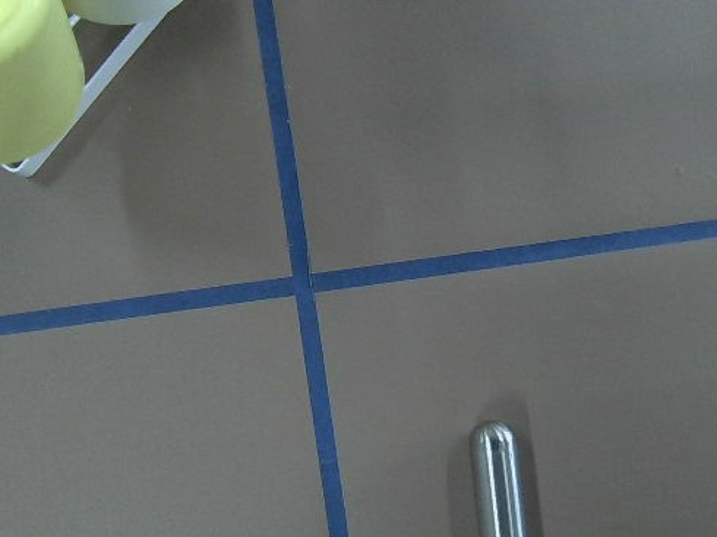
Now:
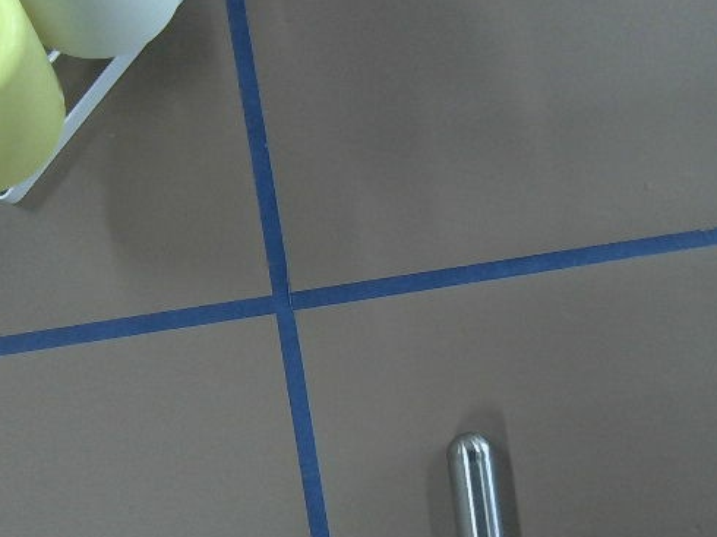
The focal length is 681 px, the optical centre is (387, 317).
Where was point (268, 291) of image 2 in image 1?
[288, 273]
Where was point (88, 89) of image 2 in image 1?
[107, 58]
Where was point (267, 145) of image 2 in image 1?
[289, 122]
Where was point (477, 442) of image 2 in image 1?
[500, 431]
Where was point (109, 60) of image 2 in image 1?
[130, 27]
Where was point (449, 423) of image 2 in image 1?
[472, 411]
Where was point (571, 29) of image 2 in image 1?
[604, 8]
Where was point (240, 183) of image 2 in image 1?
[261, 161]
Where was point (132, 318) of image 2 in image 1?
[148, 297]
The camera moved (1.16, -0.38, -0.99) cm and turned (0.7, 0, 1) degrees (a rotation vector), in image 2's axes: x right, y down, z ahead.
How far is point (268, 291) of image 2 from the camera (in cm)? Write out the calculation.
Same point in image 1: (288, 273)
Lens distortion: small
Corrected for the turn = (288, 273) rotated by (-0.7, 0, -1) degrees = (287, 283)
Parallax in x = 287 − 268 = 19 px
Pixels from centre = 287 − 387 = -100 px
Depth = (focal length × move right − pixels from centre × move ahead) ÷ parallax = (681 × 1.16 − (-100) × (-0.99)) ÷ 19 = (789.96 − 99) ÷ 19 = 690.96 ÷ 19 = 36.4 cm
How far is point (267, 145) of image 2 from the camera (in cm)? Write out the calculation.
Same point in image 1: (289, 122)
Lens distortion: small
Corrected for the turn = (289, 122) rotated by (-0.7, 0, -1) degrees = (286, 133)
Parallax in x = 286 − 267 = 19 px
Pixels from centre = 286 − 387 = -101 px
Depth = (focal length × move right − pixels from centre × move ahead) ÷ parallax = (681 × 1.16 − (-101) × (-0.99)) ÷ 19 = (789.96 − 99.99) ÷ 19 = 689.97 ÷ 19 = 36.3 cm
